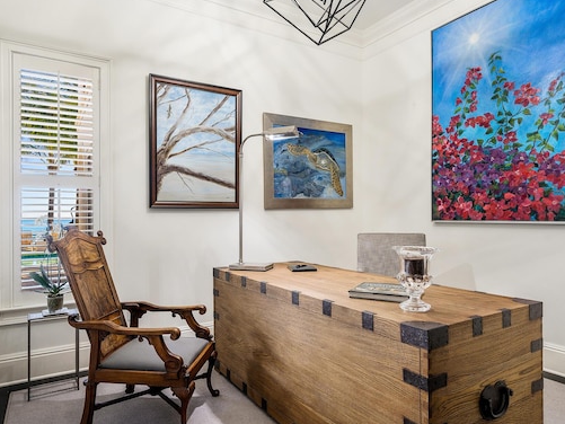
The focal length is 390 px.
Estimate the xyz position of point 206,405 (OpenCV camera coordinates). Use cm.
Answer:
(-45, 116, 234)

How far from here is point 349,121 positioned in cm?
431

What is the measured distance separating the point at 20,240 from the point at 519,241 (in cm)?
354

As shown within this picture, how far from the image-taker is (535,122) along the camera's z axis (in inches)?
114

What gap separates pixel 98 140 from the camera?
2846 mm

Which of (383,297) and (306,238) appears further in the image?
(306,238)

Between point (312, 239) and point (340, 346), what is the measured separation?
236cm

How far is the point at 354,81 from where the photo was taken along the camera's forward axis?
4353 mm

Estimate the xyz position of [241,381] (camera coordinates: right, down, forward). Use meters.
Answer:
(-0.26, 1.07, 2.47)

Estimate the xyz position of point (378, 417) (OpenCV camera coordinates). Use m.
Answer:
(0.36, 0.77, 1.48)

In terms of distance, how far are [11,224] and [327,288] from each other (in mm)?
2114

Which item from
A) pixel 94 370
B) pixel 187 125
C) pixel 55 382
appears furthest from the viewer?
pixel 187 125

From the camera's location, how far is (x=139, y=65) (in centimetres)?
303

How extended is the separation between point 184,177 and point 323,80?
1.86 meters

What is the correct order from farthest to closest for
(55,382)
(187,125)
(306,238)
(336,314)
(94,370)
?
(306,238) → (187,125) → (55,382) → (94,370) → (336,314)

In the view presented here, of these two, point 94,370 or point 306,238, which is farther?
point 306,238

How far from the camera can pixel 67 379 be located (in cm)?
270

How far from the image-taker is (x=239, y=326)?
246cm

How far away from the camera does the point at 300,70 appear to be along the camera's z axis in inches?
156

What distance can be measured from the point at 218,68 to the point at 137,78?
722 millimetres

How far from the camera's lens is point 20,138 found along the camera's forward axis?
2.59 metres

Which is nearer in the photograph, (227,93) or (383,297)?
(383,297)

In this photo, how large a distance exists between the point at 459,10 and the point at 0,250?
3.99 m
